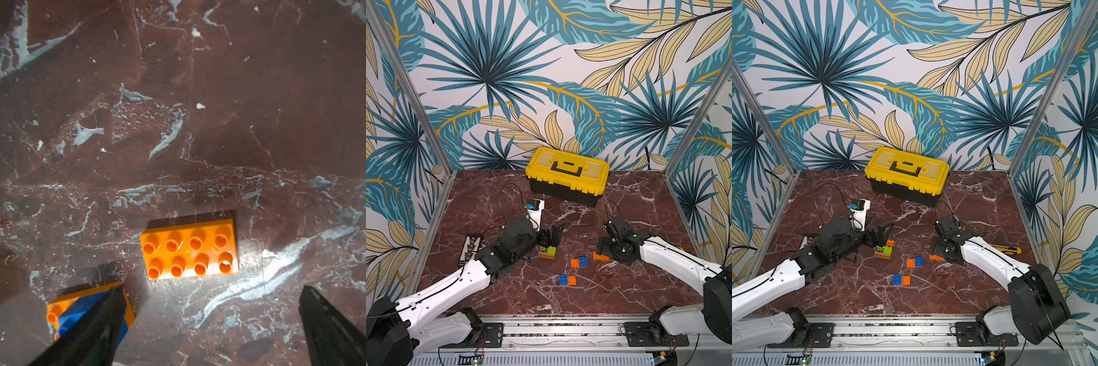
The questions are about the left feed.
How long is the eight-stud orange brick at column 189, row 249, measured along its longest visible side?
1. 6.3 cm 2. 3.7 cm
1
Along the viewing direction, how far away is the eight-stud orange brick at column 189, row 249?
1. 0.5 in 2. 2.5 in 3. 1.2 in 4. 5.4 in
4
